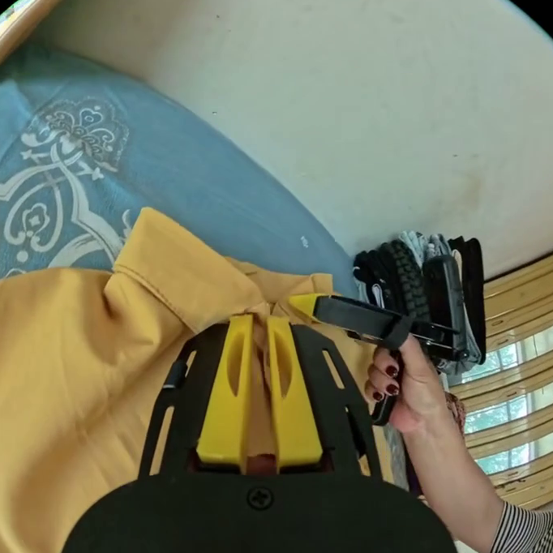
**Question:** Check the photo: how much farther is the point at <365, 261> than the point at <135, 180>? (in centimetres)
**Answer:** 57.3

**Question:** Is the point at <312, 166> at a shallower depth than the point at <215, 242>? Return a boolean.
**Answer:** false

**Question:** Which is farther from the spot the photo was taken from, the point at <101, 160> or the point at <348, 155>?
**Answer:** point at <348, 155>

